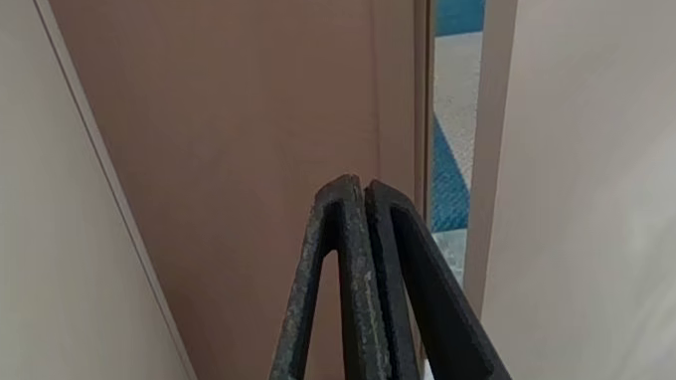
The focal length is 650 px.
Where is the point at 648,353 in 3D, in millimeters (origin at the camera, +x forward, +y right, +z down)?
(801, 379, 201)

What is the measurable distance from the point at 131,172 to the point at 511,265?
1.305 ft

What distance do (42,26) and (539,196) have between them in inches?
17.52

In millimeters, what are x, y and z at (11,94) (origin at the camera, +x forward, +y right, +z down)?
(423, -215, -63)

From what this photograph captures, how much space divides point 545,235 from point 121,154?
0.426 metres

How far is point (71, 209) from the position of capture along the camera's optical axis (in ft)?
1.628

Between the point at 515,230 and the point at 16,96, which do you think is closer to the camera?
the point at 16,96

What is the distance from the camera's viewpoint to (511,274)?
65.2 centimetres

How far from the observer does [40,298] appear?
0.404 meters

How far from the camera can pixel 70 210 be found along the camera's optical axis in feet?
1.612

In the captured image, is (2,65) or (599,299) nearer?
(2,65)

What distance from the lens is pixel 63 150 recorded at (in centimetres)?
50.1

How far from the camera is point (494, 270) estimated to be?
64.1cm

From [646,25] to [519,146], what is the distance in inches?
5.08

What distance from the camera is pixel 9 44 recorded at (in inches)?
17.20

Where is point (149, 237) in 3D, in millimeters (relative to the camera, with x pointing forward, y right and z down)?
(737, -215, 55)

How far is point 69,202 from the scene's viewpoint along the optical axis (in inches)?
19.46

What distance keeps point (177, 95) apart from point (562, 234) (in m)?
0.396

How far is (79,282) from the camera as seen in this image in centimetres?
48.0

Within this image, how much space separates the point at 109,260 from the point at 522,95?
1.237 ft

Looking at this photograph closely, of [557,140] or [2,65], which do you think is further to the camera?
[557,140]
